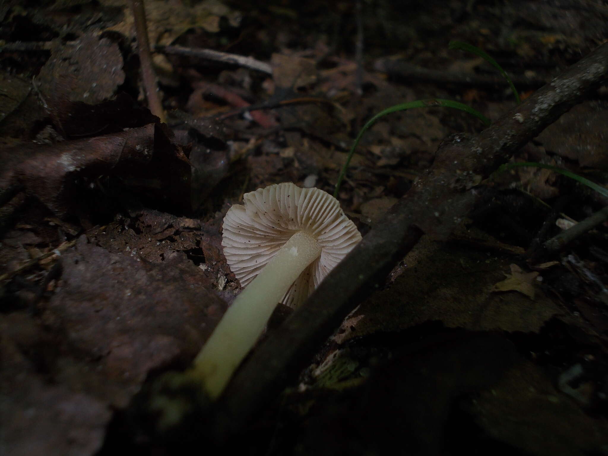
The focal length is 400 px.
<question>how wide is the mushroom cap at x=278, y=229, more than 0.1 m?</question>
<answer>no</answer>
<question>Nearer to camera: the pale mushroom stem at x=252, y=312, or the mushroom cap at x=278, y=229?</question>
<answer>the pale mushroom stem</answer>
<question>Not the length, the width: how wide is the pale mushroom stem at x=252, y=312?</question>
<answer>0.011 m</answer>
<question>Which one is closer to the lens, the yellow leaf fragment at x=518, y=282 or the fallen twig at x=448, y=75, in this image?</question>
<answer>the yellow leaf fragment</answer>
